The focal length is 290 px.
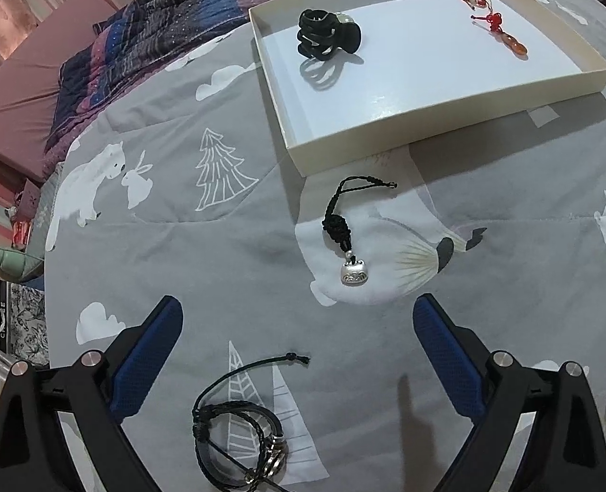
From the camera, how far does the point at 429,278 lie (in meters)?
0.15

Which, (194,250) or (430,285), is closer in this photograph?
(430,285)

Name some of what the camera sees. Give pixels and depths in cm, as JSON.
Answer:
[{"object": "red knotted charm", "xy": [493, 18], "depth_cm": 18.1}]

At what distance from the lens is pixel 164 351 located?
0.09 m

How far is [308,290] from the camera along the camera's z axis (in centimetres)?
17.1

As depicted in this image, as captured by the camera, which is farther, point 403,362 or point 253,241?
point 253,241

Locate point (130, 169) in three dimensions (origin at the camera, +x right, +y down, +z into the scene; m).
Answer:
(-0.177, -0.075, 0.255)

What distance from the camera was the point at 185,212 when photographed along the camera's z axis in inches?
8.45

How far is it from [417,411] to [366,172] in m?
0.15

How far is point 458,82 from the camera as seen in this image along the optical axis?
0.613 ft

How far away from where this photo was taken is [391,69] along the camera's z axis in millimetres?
207

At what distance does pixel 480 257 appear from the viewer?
14.8 cm

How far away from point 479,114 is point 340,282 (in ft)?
0.49

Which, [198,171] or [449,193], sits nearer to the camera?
[449,193]

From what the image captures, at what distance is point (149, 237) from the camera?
0.711 feet

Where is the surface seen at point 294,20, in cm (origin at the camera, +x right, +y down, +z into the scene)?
(-0.8, -25.7, 26.3)

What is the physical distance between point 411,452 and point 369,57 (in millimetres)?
297

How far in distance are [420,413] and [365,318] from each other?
6.5cm
